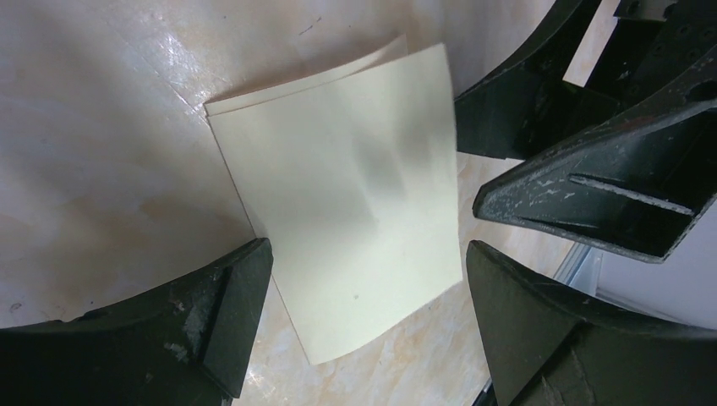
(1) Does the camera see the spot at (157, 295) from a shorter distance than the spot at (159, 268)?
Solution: yep
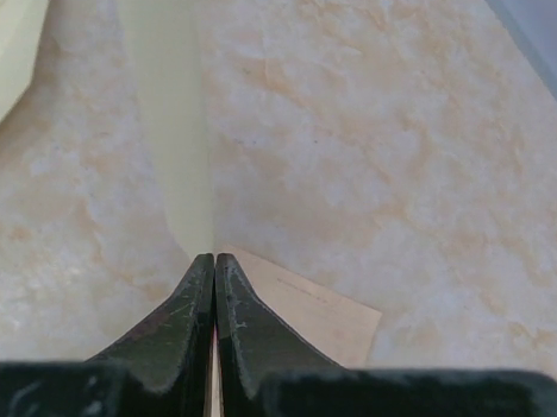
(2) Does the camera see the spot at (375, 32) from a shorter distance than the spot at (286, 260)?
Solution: nope
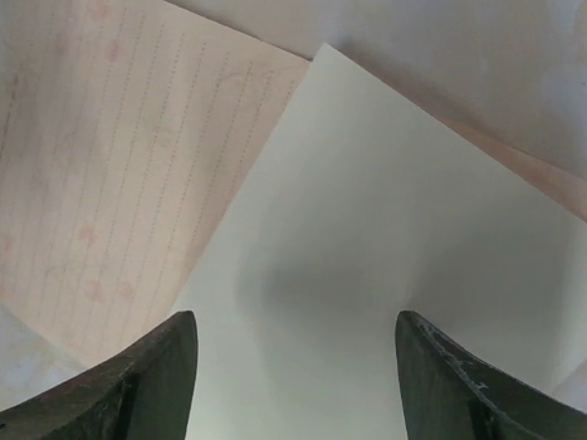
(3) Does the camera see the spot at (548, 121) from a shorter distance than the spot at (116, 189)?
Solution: yep
